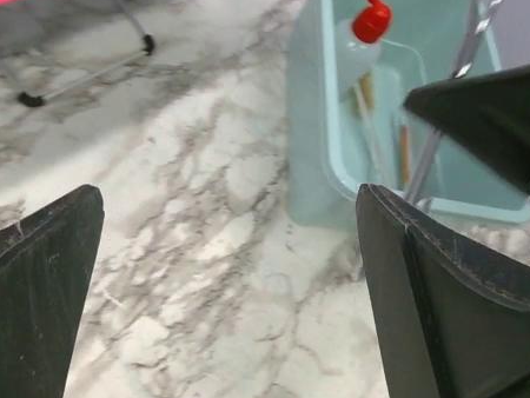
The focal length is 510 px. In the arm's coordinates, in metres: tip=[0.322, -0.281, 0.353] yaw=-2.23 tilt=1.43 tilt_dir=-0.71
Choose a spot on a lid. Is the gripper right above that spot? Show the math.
Lid: at (371, 22)
Where the gripper would land: (108, 356)
Error right in the picture ≈ 0.198 m
Error up in the picture ≈ 0.299 m
Picture right, in the arm's axes = (cos(yaw), sin(yaw)) = (cos(-2.23), sin(-2.23)) = (-0.612, -0.790)
Picture up, in the arm's axes = (-sin(yaw), cos(yaw)) = (0.790, -0.612)
Move = error right × picture right + error up × picture up = 0.198 × (-0.612, -0.790) + 0.299 × (0.790, -0.612) = (0.115, -0.339) m
Goal = tip + move = (0.322, -0.281) + (0.115, -0.339) = (0.437, -0.620) m
Length of the move = √(0.115² + (-0.339)²) = 0.358 m
Lined up (within 0.02 m)? 0.358 ≥ 0.02, so no
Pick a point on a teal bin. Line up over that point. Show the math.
Teal bin: at (337, 143)
Where the gripper would land: (108, 356)
Error right in the picture ≈ 0.144 m
Error up in the picture ≈ 0.147 m
Picture right, in the arm's axes = (cos(yaw), sin(yaw)) = (cos(-2.23), sin(-2.23)) = (-0.612, -0.790)
Picture up, in the arm's axes = (-sin(yaw), cos(yaw)) = (0.790, -0.612)
Move = error right × picture right + error up × picture up = 0.144 × (-0.612, -0.790) + 0.147 × (0.790, -0.612) = (0.028, -0.204) m
Goal = tip + move = (0.322, -0.281) + (0.028, -0.204) = (0.350, -0.485) m
Length of the move = √(0.028² + (-0.204)²) = 0.206 m
Lined up to begin with (within 0.02 m)? 0.206 ≥ 0.02, so no
